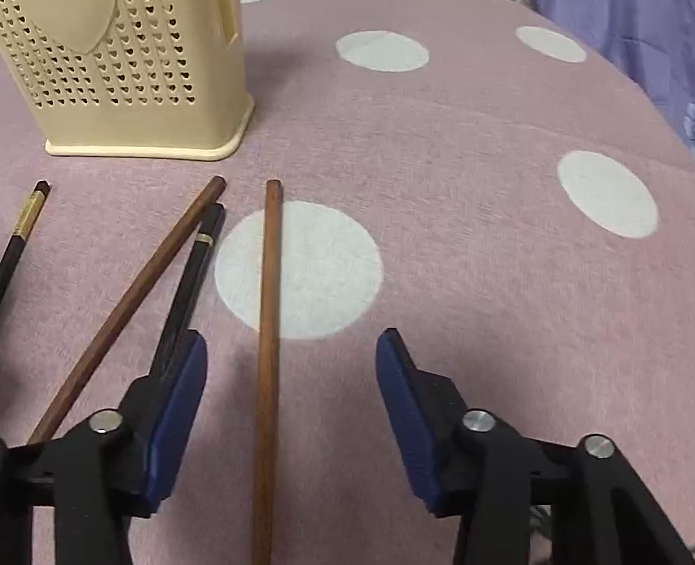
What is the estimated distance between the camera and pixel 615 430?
14.3 cm

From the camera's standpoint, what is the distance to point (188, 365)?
0.328 feet

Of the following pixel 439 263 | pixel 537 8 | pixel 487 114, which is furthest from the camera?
pixel 537 8

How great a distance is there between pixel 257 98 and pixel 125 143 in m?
0.087

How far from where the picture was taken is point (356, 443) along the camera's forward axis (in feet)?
0.463

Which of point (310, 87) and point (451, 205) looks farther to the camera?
point (310, 87)

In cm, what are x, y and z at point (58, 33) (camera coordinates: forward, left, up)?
(14.2, 13.5, 11.5)

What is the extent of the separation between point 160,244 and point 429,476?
0.149 metres

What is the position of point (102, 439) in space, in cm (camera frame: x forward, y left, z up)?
(6.8, 4.5, -3.2)

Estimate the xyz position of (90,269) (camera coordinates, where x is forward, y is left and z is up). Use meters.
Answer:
(0.171, 0.117, 0.003)

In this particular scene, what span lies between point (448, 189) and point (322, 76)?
0.123 metres

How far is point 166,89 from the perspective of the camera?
176mm

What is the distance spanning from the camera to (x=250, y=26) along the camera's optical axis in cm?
30.7

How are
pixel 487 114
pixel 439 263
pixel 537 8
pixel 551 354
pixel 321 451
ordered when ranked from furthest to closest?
pixel 537 8
pixel 487 114
pixel 439 263
pixel 551 354
pixel 321 451

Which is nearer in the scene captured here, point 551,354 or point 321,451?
point 321,451

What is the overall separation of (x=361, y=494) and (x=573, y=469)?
0.257 feet

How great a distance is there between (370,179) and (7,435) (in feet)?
0.675

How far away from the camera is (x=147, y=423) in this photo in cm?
7.7

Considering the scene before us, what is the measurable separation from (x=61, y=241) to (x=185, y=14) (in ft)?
0.413

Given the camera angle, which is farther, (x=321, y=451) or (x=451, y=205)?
(x=451, y=205)

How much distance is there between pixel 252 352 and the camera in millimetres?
157

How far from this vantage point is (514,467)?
6.9cm

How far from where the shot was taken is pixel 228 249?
182 mm
